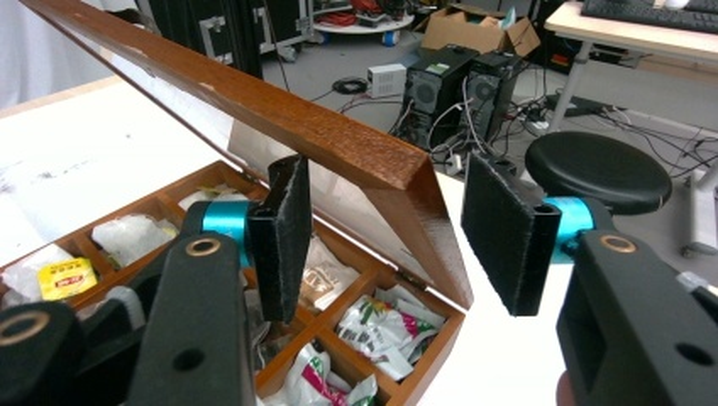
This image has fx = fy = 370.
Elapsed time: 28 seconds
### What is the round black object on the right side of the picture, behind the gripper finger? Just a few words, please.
A stool seat

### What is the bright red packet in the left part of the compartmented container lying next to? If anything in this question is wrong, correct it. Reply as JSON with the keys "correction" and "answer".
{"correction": "The bright packet on the left is yellow, not red.", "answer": "It lies next to whitish packets."}

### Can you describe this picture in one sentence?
A black two-fingered gripper is held over an open wooden box of small packets on a white table, with computers, cables and a stool in the room behind.

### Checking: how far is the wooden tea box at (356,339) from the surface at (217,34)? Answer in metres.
2.077m.

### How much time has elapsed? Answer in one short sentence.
28 seconds have elapsed.

